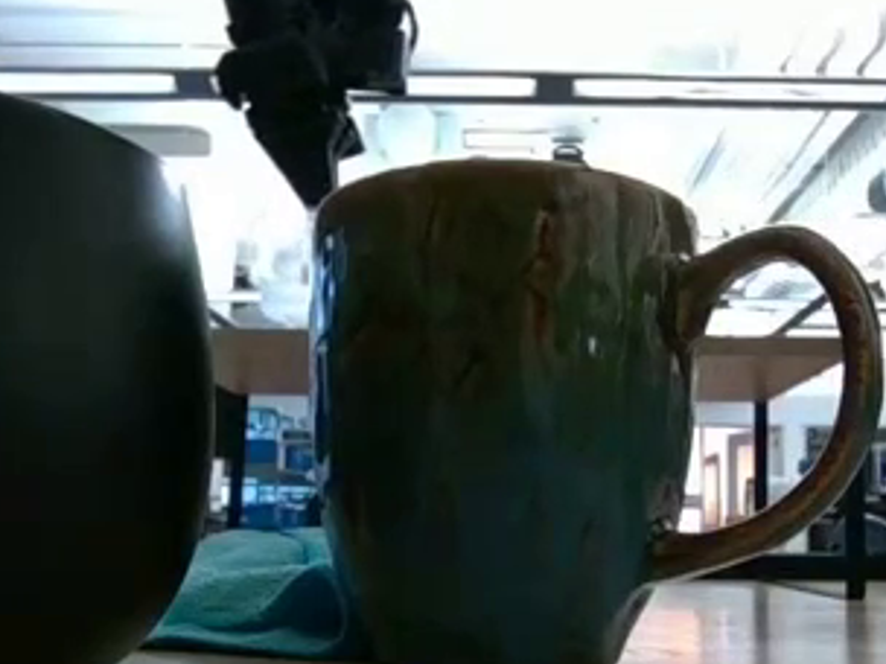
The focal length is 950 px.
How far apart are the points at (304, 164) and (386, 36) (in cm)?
10.0
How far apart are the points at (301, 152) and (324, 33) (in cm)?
7.9
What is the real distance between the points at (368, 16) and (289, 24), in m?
0.094
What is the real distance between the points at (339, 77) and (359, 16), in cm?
7.7
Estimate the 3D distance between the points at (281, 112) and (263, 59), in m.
0.059
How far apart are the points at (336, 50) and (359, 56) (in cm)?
1.5
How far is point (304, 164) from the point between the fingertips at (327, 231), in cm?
4.7
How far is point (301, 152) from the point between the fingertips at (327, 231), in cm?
5.4
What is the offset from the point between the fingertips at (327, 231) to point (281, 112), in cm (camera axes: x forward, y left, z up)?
-3.9, 2.3, 6.9
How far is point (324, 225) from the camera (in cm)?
65.4
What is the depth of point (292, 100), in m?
0.616
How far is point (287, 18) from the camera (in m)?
0.628
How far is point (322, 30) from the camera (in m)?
0.633
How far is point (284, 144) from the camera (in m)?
0.639
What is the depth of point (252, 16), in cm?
62.6
